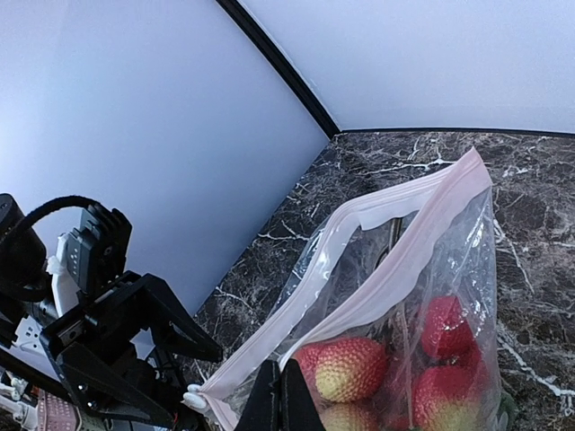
Give me the depth of the point at (186, 408). I need it in centimetres.
47.9 cm.
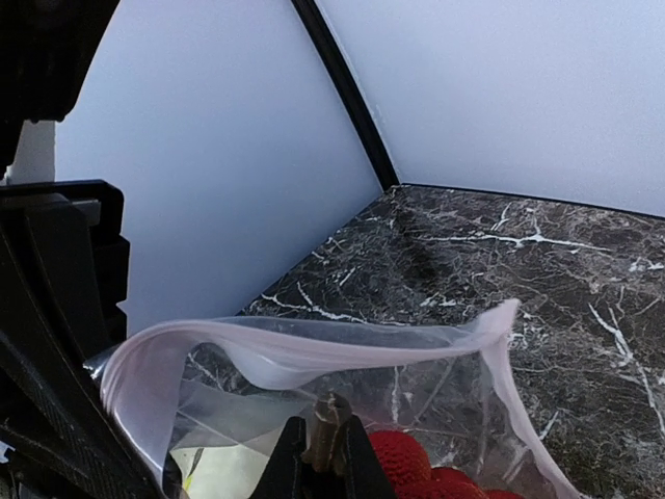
Give me the depth of the point at (31, 368). I need it in centimetres.
4.9 cm.
